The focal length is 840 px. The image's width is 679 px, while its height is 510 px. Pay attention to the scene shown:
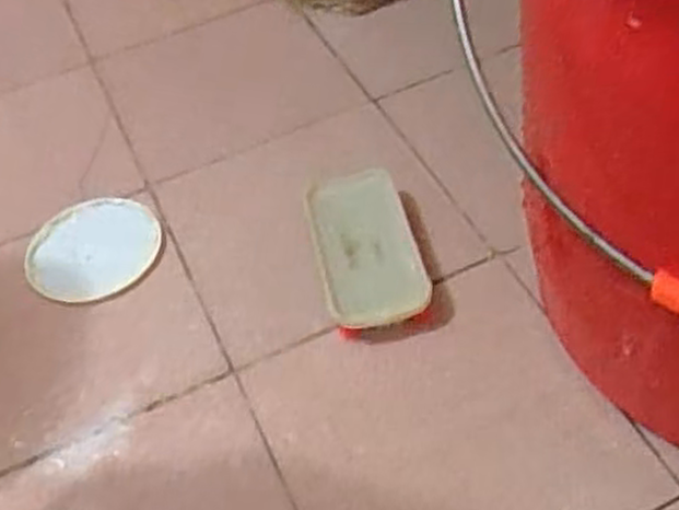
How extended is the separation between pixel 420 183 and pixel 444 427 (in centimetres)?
20.7

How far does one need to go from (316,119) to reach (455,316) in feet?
0.76

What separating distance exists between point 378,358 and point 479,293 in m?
0.09

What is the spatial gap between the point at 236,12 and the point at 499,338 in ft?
1.47

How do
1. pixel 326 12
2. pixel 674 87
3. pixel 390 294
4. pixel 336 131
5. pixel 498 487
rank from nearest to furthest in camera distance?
pixel 674 87
pixel 498 487
pixel 390 294
pixel 336 131
pixel 326 12

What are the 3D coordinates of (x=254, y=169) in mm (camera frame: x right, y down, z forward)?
(-69, -69, 680)

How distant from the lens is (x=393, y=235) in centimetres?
58.1

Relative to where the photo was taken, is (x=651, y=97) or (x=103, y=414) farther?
(x=103, y=414)

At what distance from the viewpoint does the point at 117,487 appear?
1.662 ft

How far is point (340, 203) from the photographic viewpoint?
0.60m

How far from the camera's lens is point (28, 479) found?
523mm

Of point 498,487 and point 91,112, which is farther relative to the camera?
point 91,112

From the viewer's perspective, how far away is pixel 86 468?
522 mm

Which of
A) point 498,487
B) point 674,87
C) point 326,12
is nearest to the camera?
point 674,87

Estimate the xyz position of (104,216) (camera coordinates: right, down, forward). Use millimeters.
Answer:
(-182, -30, 657)

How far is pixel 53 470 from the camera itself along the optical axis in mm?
525

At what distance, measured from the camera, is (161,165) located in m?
0.69

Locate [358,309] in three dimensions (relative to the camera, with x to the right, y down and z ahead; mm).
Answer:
(12, 35, 543)

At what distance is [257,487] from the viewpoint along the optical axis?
0.50 m

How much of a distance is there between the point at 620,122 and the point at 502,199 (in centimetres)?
33.8

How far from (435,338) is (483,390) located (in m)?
0.05

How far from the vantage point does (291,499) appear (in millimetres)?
495

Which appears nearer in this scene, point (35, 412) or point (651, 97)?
point (651, 97)
